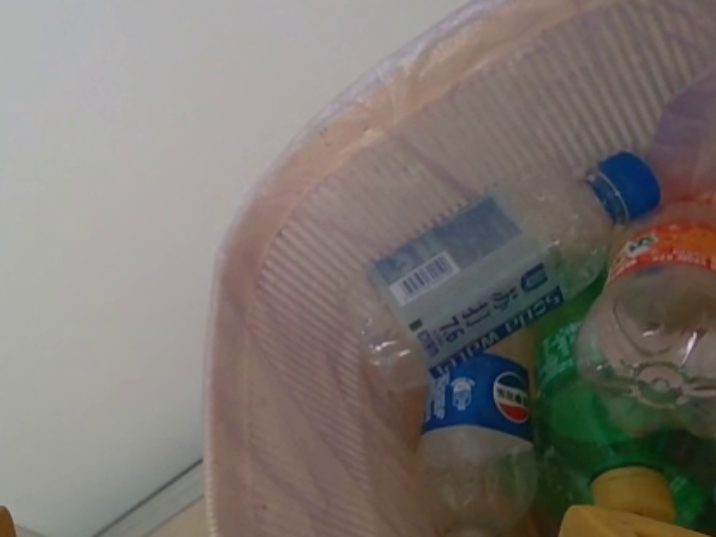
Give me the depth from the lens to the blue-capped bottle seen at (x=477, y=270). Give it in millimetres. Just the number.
345
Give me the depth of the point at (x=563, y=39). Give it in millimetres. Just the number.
327
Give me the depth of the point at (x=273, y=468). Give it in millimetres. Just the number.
284
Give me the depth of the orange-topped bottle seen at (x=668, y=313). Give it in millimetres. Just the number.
279
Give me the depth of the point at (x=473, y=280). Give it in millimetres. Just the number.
343
